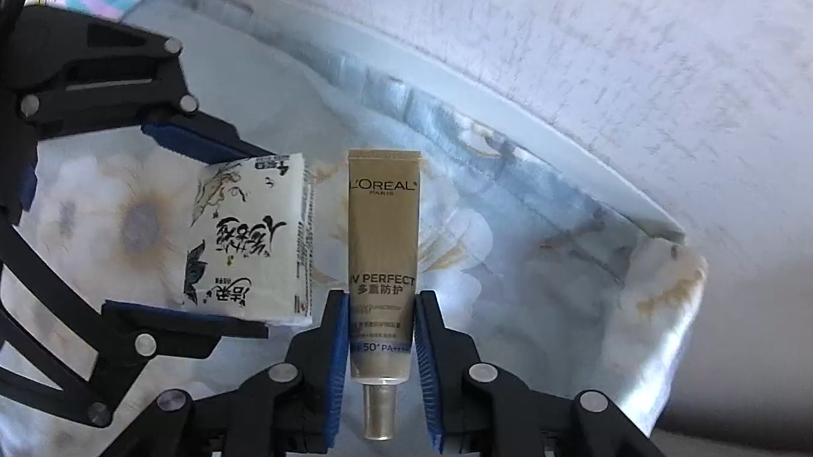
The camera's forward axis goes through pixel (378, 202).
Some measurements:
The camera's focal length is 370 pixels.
Suppose the camera sits at the origin with axes x right, y down, z forward. Where, in centimetres, is the tube?
[0.2, -0.8, 11.5]
